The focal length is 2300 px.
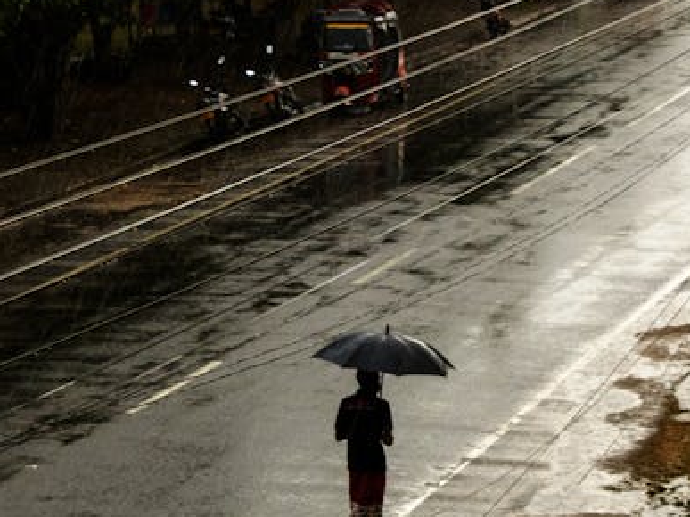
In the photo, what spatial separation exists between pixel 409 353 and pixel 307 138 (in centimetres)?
2551

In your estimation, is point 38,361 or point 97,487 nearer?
point 97,487

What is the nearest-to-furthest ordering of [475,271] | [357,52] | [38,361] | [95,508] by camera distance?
[95,508], [38,361], [475,271], [357,52]

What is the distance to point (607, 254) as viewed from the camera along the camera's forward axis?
34959mm

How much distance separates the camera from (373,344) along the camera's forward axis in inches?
787

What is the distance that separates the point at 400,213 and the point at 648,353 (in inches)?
371

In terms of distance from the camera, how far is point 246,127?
44.7 m

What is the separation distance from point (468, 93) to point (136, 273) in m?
18.1

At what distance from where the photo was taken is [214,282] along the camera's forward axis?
3269 cm

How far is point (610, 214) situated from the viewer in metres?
37.8

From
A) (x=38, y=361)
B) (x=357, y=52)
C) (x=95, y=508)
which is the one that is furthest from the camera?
(x=357, y=52)

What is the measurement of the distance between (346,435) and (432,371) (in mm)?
936

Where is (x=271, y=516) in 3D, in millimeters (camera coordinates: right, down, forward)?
(-700, 2467, 21956)

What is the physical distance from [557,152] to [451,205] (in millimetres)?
5569

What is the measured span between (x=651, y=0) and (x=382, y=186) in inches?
985

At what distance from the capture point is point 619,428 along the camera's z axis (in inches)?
1007

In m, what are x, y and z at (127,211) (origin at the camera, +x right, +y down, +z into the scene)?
(-3.58, -0.78, 38.00)

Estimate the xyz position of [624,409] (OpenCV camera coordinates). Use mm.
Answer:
(3232, 1738, 26411)

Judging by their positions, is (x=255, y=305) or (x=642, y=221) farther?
(x=642, y=221)

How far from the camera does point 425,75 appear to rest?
173 feet

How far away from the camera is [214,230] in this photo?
36541mm

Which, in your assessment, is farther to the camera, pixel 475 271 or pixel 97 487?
pixel 475 271

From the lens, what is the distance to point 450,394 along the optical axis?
26.8 metres
